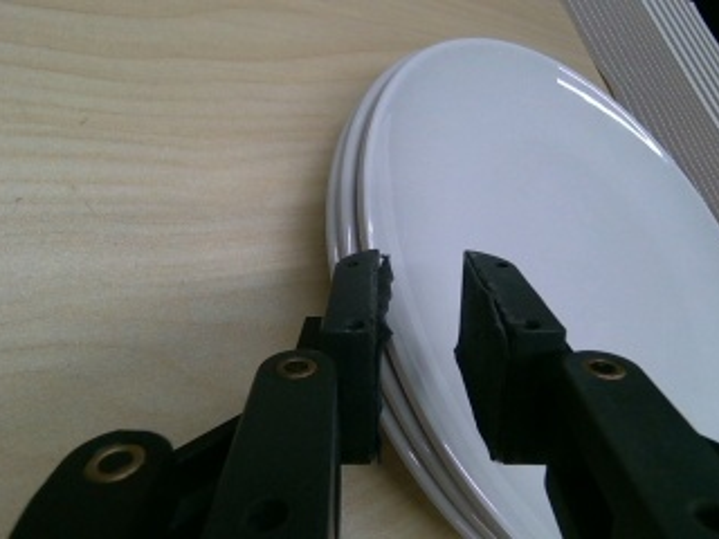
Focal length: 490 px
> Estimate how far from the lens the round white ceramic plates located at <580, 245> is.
20.0 centimeters
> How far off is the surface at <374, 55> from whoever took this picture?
19.9 centimeters
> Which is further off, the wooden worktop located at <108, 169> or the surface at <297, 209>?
the surface at <297, 209>
